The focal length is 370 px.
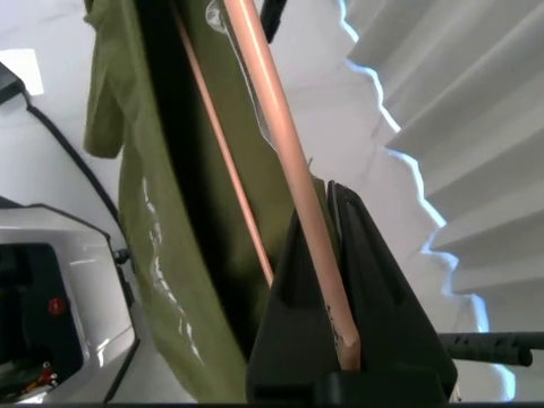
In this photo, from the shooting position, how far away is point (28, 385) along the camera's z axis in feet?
2.628

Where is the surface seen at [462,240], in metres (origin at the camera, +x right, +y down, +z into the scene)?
(0.649, 0.124, 1.197)

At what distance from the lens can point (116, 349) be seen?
759 millimetres

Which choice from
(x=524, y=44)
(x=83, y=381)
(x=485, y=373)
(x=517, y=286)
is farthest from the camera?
(x=485, y=373)

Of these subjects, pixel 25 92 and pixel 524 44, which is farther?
pixel 25 92

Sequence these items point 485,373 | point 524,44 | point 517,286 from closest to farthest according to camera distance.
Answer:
point 524,44
point 517,286
point 485,373

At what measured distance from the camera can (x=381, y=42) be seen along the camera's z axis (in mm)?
1396

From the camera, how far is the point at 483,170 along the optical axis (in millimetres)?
1119

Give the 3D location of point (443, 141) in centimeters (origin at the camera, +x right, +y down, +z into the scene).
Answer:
(61.1, -22.4, 125.7)

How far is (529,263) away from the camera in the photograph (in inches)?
39.47

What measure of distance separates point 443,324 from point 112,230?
3.736ft

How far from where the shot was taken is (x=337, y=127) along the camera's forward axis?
1407mm

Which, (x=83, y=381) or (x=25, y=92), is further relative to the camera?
(x=25, y=92)

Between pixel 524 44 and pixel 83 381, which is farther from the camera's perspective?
pixel 524 44

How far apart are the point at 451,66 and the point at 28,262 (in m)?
1.291

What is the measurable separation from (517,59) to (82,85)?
4.201ft

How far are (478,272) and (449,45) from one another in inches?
29.79

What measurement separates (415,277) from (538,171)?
0.532 m

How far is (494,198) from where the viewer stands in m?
1.122

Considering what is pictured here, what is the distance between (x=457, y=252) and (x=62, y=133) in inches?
52.88

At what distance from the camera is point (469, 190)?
1.199 m

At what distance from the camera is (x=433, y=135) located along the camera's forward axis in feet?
4.188

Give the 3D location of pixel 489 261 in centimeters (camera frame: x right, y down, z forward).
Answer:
(70.9, 18.7, 114.3)
